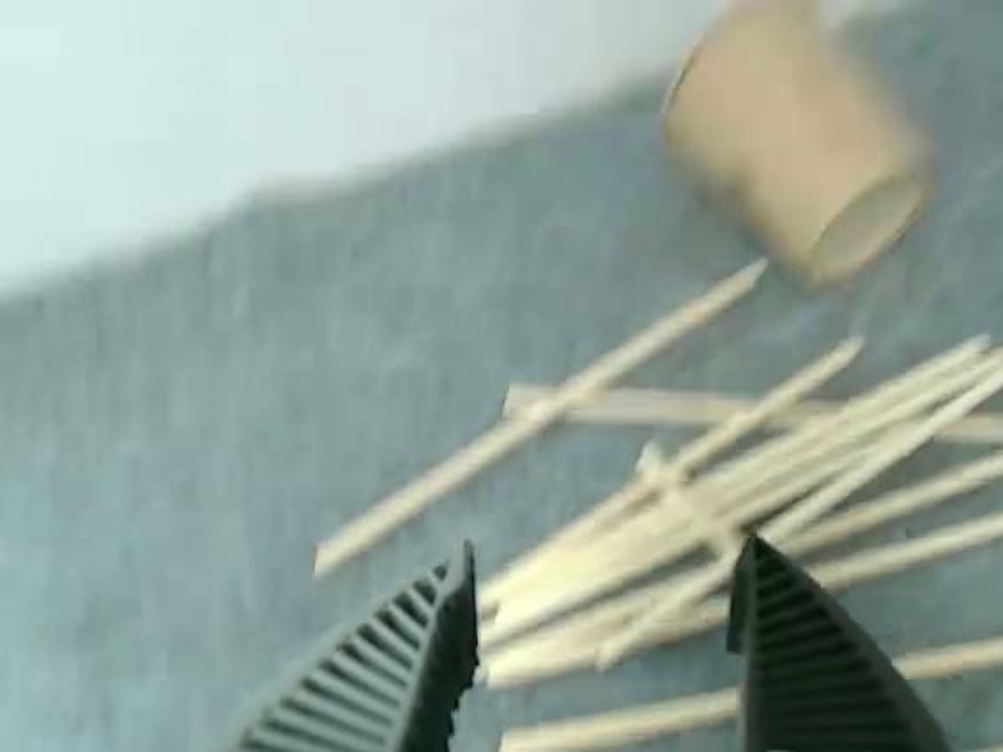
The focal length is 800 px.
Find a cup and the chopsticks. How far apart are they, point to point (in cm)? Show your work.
Cup: at (796, 149), depth ≈ 27.7 cm
Chopsticks: at (759, 514), depth ≈ 26.4 cm
Difference across the image ≈ 12.6 cm
Depth difference = 27.7 − 26.4 = 1.3 cm
Total distance = √(difference across the image² + depth difference²) = √(12.6² + 1.3²) = 12.7 cm
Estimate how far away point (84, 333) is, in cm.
37.8
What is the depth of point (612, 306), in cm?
32.6
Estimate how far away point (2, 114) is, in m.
0.342
